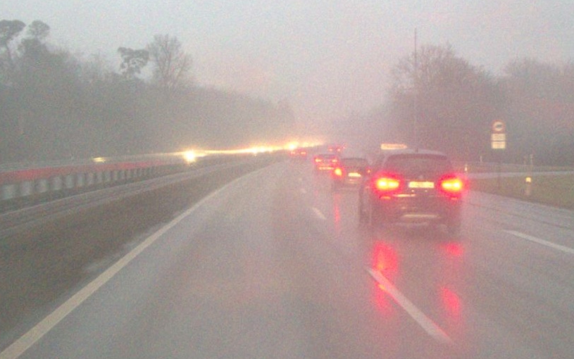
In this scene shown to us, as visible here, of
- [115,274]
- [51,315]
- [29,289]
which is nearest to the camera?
[51,315]

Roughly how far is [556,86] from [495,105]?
285 centimetres

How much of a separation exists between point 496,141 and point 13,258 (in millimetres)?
39418

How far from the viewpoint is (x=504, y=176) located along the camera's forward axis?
5249cm

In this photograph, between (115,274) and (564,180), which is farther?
(564,180)

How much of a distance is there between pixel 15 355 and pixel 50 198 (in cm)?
1165

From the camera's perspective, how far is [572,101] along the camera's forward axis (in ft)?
170

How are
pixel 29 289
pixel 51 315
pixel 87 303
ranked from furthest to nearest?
pixel 29 289
pixel 87 303
pixel 51 315

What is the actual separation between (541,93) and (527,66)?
137 centimetres

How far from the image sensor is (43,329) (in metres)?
9.82

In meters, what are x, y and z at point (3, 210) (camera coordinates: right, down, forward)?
(-4.04, 0.42, 16.18)

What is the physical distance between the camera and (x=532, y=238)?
5217cm

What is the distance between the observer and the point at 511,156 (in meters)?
52.4

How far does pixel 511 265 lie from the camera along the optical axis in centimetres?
5228

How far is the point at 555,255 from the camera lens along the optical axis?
51926mm

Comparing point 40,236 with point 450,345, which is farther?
point 40,236

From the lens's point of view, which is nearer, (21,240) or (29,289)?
(29,289)

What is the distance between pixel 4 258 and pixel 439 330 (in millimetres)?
7277

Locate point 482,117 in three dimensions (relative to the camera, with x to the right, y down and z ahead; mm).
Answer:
(8998, -2742, 52560)

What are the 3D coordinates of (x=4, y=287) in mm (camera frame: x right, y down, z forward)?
(-3127, 1138, 12589)

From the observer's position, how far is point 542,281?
52.0m

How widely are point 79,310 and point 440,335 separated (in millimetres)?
3533

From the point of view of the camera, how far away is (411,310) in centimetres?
1161
